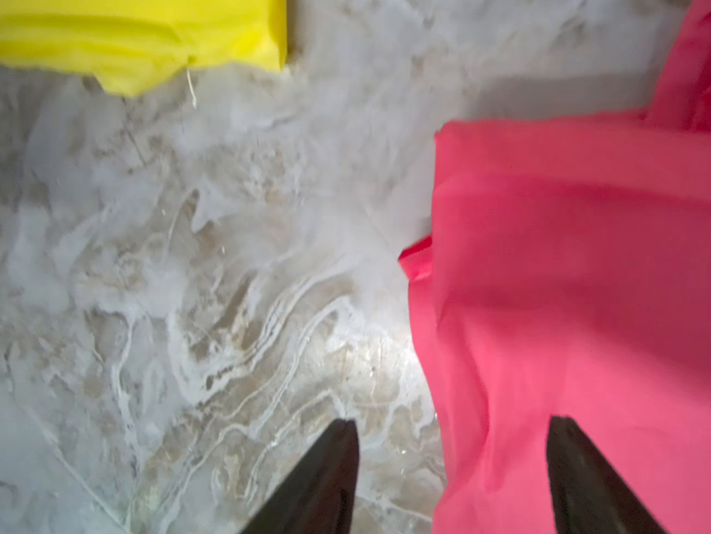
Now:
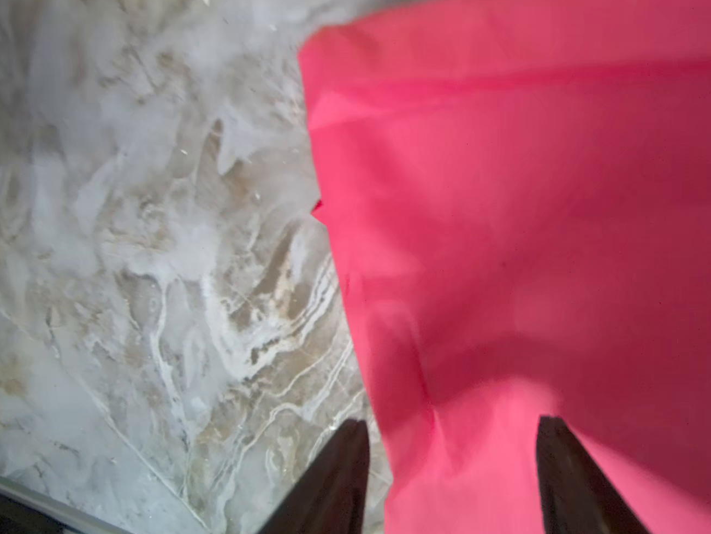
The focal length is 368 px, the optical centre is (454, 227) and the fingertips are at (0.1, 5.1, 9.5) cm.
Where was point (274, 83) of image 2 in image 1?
[243, 167]
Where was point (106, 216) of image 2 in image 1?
[84, 260]
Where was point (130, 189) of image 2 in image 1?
[110, 239]
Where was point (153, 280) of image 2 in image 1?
[122, 317]
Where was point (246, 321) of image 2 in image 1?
[204, 352]
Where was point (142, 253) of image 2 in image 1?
[114, 293]
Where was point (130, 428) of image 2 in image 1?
[78, 458]
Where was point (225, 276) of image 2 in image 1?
[189, 314]
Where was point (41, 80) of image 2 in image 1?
[39, 146]
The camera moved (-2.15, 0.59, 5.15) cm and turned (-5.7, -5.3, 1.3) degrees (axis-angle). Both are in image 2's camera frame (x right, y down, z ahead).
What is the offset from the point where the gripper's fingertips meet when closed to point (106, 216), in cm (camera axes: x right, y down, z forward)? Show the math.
Same point in image 1: (84, 260)
Lens distortion: small
With the camera's turn undone = (84, 260) rotated by (5.7, 5.3, -1.3) degrees = (149, 229)
Parallax in x = 149 - 106 = 43 px
Pixels from centre = 149 - 454 = -305 px
Depth = (focal length * move right - pixels from centre * move ahead) / parallax = (368 * (-2.15) - (-305) * 5.15) / 43 = (-791.2 - (-1570.75)) / 43 = 779.55 / 43 = 18.1 cm
Right of the camera = (x - centre x) * depth / focal length = (106 - 454) * 18.1 / 368 = -17.1 cm
Down from the camera = (y - centre y) * depth / focal length = (216 - 227) * 18.1 / 368 = -0.5 cm
Offset = (right, down, depth) - fingertips = (-17.1, -0.5, 18.1) - (0.1, 5.1, 9.5) = (-17.2, -5.6, 8.6) cm
Between the fingers? no
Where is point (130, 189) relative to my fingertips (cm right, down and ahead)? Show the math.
Same point in image 1: (110, 239)
Lens distortion: small
With the camera's turn undone = (110, 239) rotated by (5.7, 5.3, -1.3) degrees = (169, 210)
Parallax in x = 169 - 130 = 39 px
Pixels from centre = 169 - 454 = -285 px
Depth = (focal length * move right - pixels from centre * move ahead) / parallax = (368 * (-2.15) - (-285) * 5.15) / 39 = (-791.2 - (-1467.75)) / 39 = 676.55 / 39 = 17.3 cm
Right of the camera = (x - centre x) * depth / focal length = (130 - 454) * 17.3 / 368 = -15.2 cm
Down from the camera = (y - centre y) * depth / focal length = (189 - 227) * 17.3 / 368 = -1.8 cm
Offset = (right, down, depth) - fingertips = (-15.2, -1.8, 17.3) - (0.1, 5.1, 9.5) = (-15.3, -6.9, 7.8) cm
Between the fingers? no
